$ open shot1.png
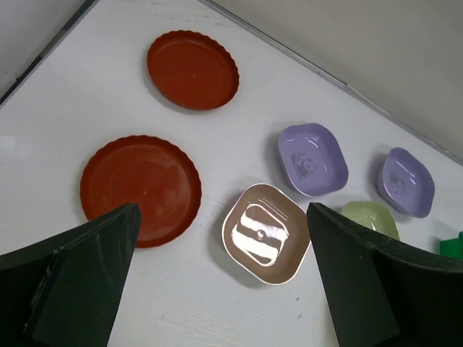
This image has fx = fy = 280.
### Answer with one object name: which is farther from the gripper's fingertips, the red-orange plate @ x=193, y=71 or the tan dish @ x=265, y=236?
The red-orange plate.

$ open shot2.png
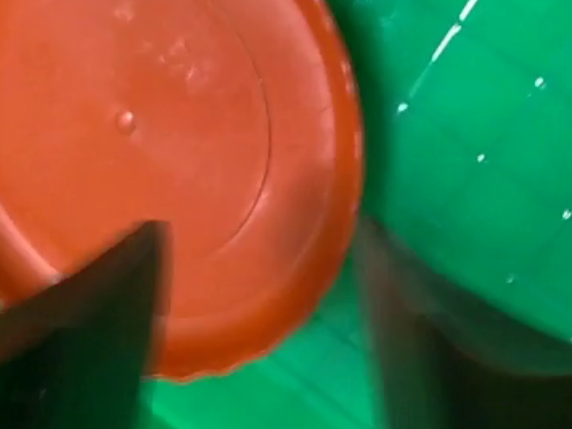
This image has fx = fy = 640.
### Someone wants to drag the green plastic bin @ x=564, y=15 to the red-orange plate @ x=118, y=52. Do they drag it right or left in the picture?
Left.

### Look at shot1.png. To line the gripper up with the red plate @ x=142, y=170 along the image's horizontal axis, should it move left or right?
Left.

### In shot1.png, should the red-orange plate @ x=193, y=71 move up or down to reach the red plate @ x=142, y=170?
Down.

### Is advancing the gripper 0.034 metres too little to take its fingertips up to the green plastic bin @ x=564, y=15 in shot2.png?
Yes.

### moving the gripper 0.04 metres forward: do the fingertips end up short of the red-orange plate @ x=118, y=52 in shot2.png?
Yes.

